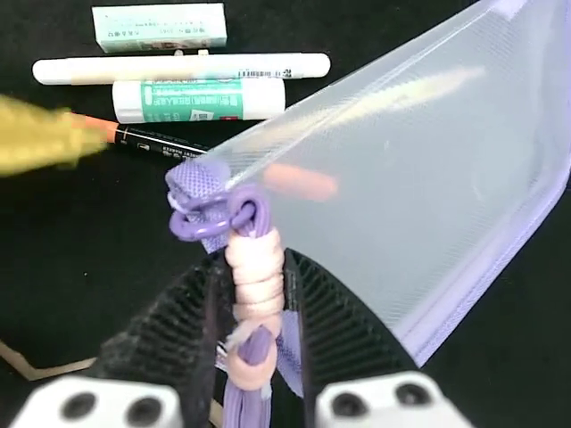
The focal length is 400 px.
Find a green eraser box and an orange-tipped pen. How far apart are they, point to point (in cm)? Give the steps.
Green eraser box: at (159, 26), depth ~ 19.5 cm
Orange-tipped pen: at (152, 139), depth ~ 20.3 cm
Difference across the image ~ 5.3 cm
Depth difference = 20.3 - 19.5 = 0.8 cm
Distance = sqrt(difference across the image**2 + depth difference**2) = sqrt(5.3**2 + 0.8**2) = 5.4 cm
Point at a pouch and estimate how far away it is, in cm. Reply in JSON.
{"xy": [427, 152], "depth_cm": 21.2}
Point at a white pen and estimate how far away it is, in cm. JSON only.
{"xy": [179, 68], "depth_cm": 20.1}
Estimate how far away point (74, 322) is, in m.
0.216
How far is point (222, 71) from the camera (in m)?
0.205
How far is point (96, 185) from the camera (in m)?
0.210
